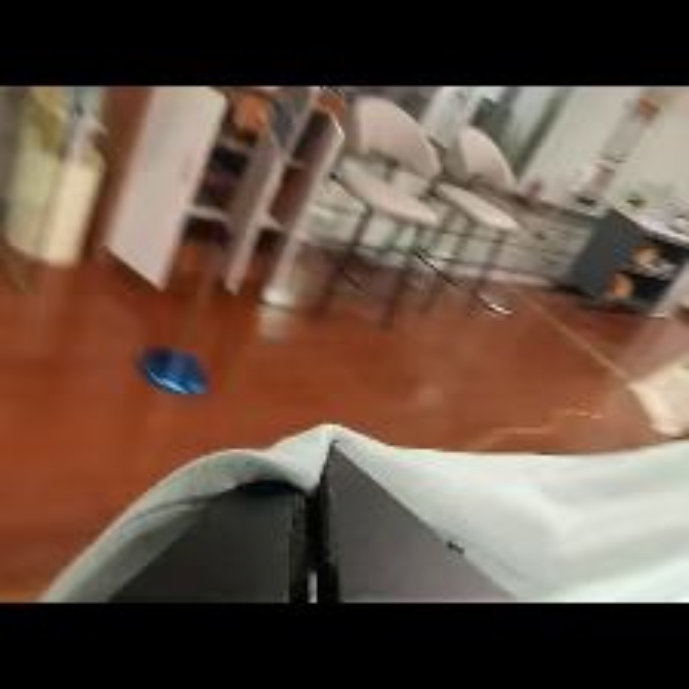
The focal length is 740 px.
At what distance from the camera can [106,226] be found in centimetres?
250.3

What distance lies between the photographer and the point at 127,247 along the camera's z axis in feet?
8.269
